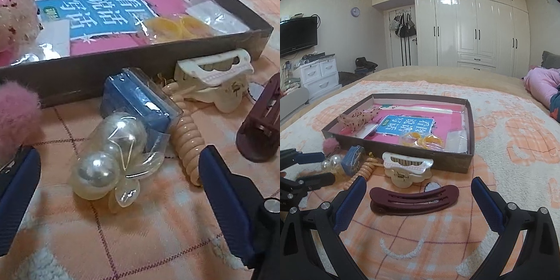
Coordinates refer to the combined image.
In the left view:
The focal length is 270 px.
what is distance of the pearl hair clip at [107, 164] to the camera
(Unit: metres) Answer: 0.119
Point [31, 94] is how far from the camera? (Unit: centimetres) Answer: 12.9
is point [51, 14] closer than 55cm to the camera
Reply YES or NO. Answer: YES.
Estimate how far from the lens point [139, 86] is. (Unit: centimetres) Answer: 14.9
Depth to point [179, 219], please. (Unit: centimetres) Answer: 13.5
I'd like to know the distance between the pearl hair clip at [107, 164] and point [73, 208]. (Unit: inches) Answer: 1.2
